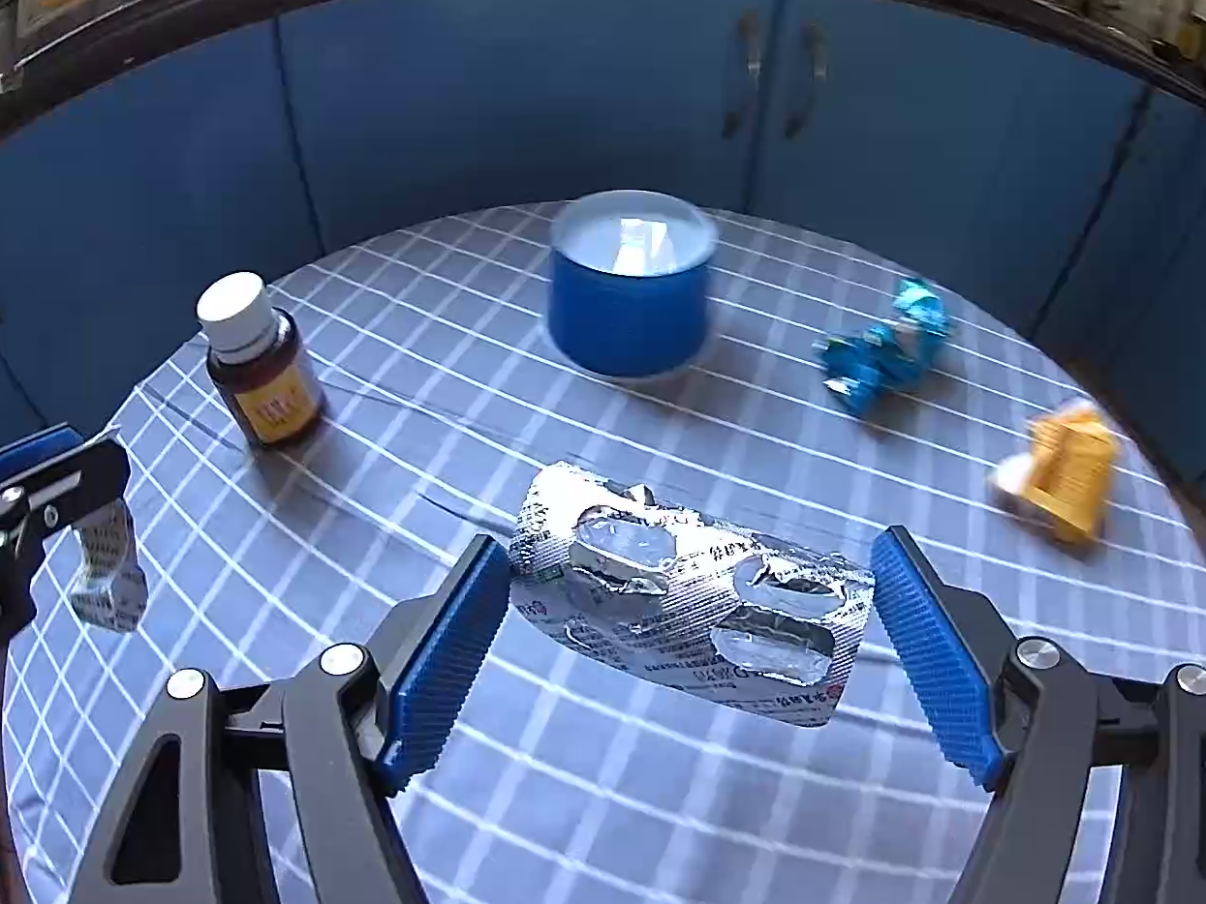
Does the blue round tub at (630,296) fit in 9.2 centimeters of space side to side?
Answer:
Yep
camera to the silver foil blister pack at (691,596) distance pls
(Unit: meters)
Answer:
Approximately 0.108 meters.
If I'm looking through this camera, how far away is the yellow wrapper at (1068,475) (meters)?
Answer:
It's about 0.217 meters away.
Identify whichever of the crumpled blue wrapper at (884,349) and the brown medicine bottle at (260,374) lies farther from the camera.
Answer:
It would be the crumpled blue wrapper.
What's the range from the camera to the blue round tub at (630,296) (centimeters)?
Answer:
The blue round tub at (630,296) sits about 23.7 centimeters away.
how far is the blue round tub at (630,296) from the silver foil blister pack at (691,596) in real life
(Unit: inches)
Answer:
Just about 5.9 inches.
